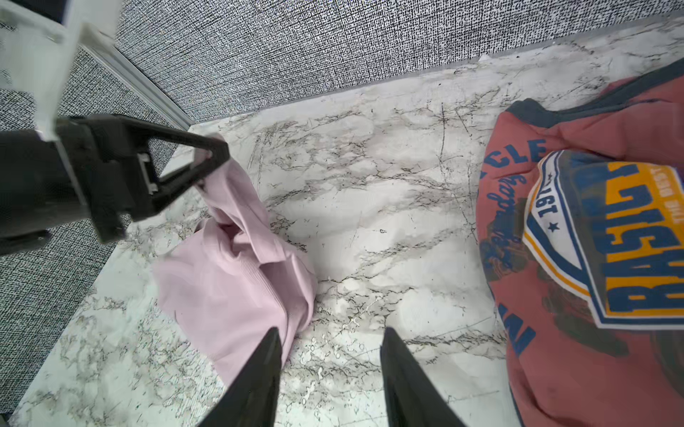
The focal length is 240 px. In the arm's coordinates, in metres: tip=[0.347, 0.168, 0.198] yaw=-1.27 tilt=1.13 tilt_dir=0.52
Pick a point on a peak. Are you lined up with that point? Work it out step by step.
Peak: pixel (229, 191)
Where the gripper would land, going straight down: (408, 365)
Error right in the image ~ -0.103 m
Error up in the image ~ 0.115 m
Image right, in the arm's axes = (cos(yaw), sin(yaw)) = (cos(-1.27), sin(-1.27)) = (0.296, -0.955)
Image up, in the arm's axes = (-sin(yaw), cos(yaw)) = (0.955, 0.296)
Move = error right * image right + error up * image up = -0.103 * (0.296, -0.955) + 0.115 * (0.955, 0.296) = (0.079, 0.132) m
Goal = tip + move = (0.347, 0.168) + (0.079, 0.132) = (0.426, 0.300) m
Distance to move = sqrt(0.079**2 + 0.132**2) = 0.154 m
Lined up (within 0.02 m)? 0.154 >= 0.02, so no
